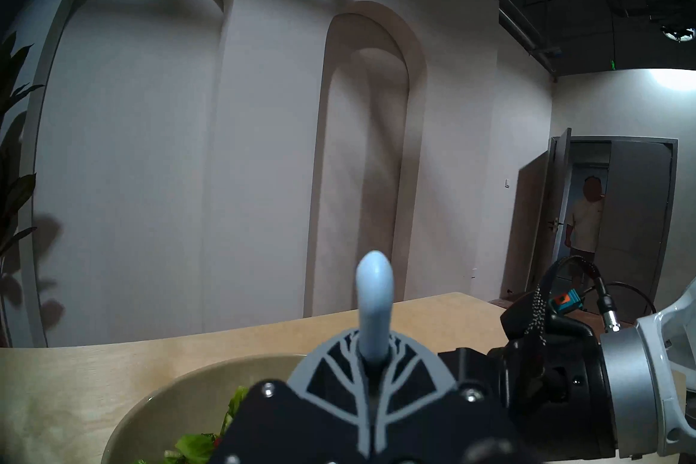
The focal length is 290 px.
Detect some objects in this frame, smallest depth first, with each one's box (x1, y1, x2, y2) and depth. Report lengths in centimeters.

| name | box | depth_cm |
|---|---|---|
| gray door | [595, 141, 671, 321] | 303.5 |
| gray door | [528, 128, 571, 290] | 369.0 |

